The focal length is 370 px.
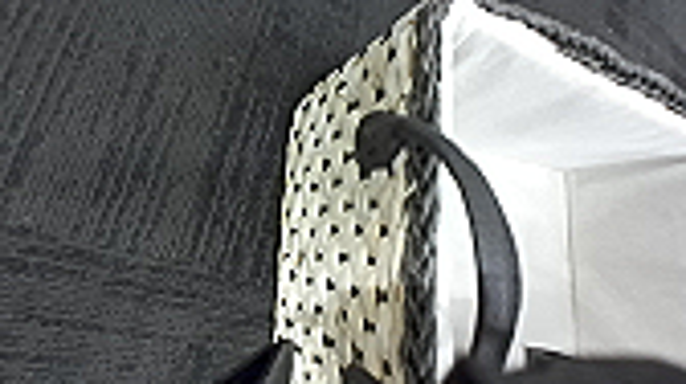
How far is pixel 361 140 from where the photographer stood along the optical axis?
0.205 meters

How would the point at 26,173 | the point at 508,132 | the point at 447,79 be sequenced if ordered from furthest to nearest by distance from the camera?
1. the point at 508,132
2. the point at 26,173
3. the point at 447,79

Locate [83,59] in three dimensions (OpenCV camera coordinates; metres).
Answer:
(-0.178, -0.100, 0.254)

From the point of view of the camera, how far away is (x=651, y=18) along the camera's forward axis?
706mm

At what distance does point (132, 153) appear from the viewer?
0.262 metres

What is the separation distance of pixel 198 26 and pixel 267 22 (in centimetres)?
6.1

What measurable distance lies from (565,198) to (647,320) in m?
0.156

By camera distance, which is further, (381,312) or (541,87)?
(541,87)

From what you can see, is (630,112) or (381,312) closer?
(381,312)

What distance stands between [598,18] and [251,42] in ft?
2.014

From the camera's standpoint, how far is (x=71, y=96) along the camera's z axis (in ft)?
0.816

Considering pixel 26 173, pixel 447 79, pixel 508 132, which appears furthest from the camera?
pixel 508 132

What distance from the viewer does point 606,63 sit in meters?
0.233

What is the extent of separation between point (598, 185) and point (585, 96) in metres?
0.225

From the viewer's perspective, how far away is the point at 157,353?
0.255 metres

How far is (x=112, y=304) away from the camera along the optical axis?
246 millimetres

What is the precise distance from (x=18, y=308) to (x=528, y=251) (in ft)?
1.531

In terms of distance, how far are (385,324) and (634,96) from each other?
0.249 meters

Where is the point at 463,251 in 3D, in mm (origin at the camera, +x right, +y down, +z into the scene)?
(130, 51, 380)

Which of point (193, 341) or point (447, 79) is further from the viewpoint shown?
point (193, 341)

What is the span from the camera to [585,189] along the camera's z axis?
1.447 feet

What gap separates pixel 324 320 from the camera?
0.732 feet

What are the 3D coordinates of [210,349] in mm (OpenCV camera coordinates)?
(-95, 109, 271)
